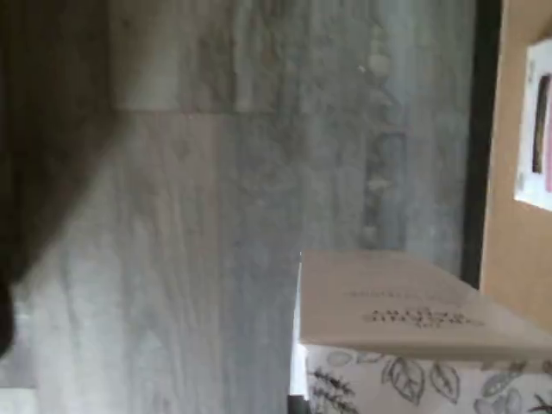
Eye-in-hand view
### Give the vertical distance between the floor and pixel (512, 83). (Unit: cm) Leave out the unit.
7.1

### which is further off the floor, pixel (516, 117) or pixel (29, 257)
pixel (516, 117)

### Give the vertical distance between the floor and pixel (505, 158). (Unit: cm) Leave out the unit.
7.1

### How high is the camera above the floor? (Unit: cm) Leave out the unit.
50.0

